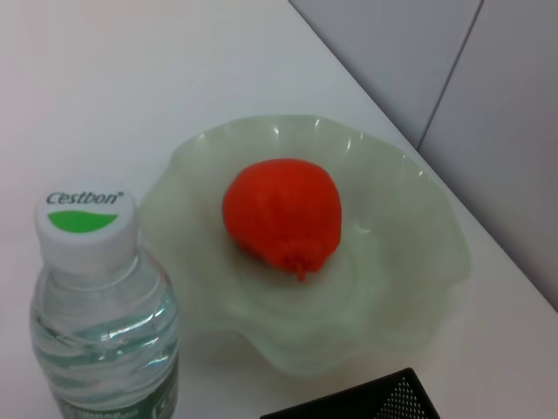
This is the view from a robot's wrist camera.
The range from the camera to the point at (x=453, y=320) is 38.4 cm.
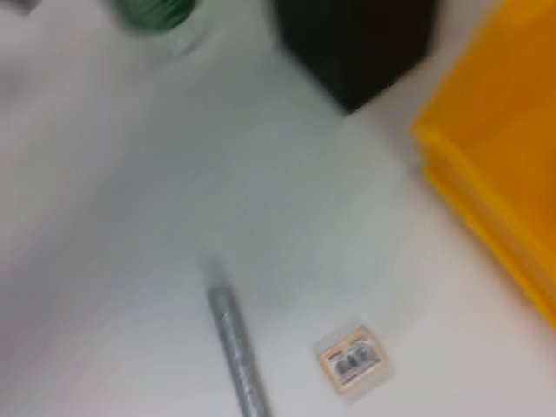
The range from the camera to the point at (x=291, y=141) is 32.9 cm.
